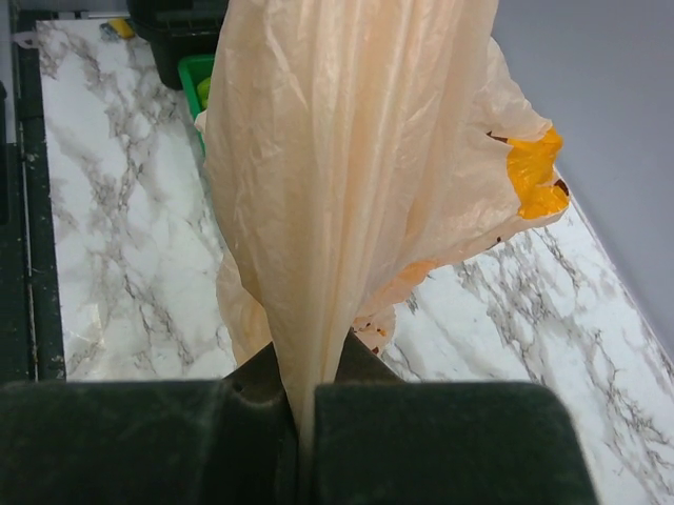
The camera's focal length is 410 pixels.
1. For this photo, is the spot at (276, 379) or the spot at (642, 448) closer to the camera?
The spot at (276, 379)
2. So how far away from us is the spot at (523, 308) in this picture in millimeters?
Approx. 541 mm
3. Find the distance between the spot at (580, 382) and the camera. In millimeters, please.
Approx. 512 mm
4. For this image, determine the depth of the spot at (71, 141). In millimeters, please.
Approx. 512 mm
